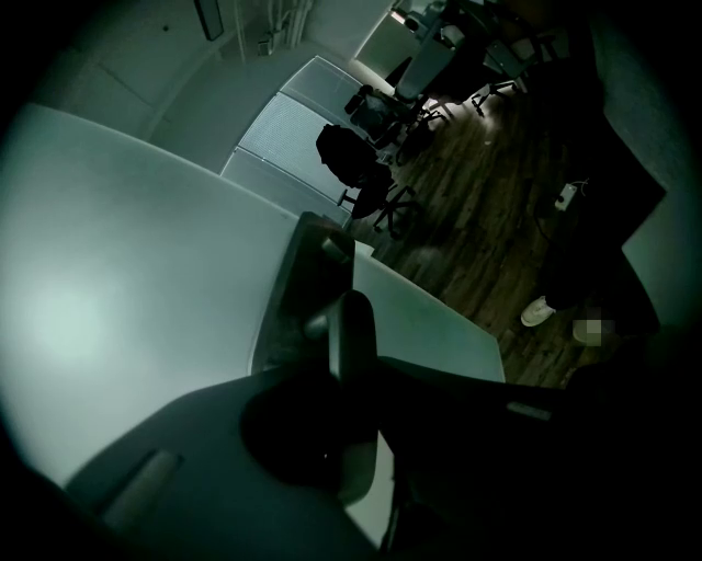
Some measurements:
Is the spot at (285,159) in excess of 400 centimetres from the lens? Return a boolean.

False

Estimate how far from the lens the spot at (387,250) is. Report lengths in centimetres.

~166.8 centimetres.

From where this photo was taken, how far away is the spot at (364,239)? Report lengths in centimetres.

~217.2 centimetres.

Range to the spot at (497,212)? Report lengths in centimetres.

~83.4 centimetres.

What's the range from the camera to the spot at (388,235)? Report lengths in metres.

~1.757 metres.

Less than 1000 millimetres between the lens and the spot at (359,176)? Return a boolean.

False

